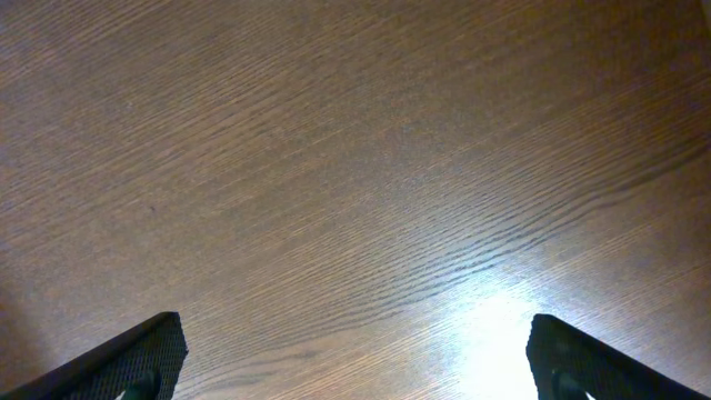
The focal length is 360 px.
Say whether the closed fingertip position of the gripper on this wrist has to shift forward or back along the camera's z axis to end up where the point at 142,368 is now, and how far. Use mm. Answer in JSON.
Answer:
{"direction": "back", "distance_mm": 17}

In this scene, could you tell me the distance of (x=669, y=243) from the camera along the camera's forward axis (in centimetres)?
29.0

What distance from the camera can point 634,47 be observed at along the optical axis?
0.860ft

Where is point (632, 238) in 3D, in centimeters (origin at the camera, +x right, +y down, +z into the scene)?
(22.6, 3.2, 28.8)

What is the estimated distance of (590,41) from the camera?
0.851 ft

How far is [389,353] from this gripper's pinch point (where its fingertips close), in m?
0.219

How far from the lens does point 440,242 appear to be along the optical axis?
0.278 meters

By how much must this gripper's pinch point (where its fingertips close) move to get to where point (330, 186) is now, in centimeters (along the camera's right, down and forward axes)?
(-1.6, -4.4, 17.1)

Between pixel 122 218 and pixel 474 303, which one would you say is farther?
pixel 474 303

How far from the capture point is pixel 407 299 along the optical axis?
28.4 centimetres

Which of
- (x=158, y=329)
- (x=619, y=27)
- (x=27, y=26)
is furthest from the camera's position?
(x=619, y=27)

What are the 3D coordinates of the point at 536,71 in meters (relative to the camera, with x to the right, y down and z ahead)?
(0.134, -0.092, 0.261)

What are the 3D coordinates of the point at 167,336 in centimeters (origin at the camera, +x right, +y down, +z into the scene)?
(-4.5, 3.4, 8.8)

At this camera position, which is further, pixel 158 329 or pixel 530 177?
pixel 530 177

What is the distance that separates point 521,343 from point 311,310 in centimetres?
17.6

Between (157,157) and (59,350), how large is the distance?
17.1cm

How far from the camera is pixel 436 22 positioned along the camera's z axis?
9.88 inches

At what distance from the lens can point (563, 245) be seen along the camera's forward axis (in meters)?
0.285

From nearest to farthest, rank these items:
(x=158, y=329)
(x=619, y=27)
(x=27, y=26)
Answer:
(x=158, y=329) → (x=27, y=26) → (x=619, y=27)

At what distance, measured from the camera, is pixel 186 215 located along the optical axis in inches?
10.34

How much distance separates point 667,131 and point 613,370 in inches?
11.71

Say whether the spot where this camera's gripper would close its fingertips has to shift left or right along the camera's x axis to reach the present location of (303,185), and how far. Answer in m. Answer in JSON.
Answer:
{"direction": "left", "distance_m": 0.035}

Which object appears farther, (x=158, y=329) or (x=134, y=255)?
(x=134, y=255)

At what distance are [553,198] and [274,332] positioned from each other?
0.791 ft

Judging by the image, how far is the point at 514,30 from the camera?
25.5cm

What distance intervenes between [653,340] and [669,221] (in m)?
0.104

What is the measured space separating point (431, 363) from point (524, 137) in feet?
0.638
